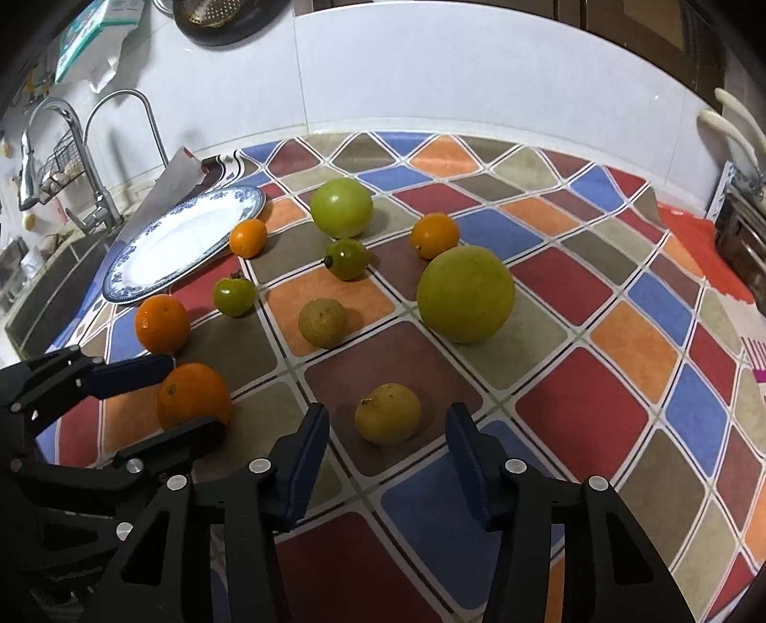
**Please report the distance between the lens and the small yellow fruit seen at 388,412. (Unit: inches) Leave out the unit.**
4.5

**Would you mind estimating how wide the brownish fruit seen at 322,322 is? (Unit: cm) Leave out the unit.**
2.6

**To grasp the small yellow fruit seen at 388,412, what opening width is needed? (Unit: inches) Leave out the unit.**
1.1

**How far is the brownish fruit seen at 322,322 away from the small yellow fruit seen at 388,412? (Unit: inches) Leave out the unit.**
2.4

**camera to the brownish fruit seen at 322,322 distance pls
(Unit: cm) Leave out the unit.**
14.9

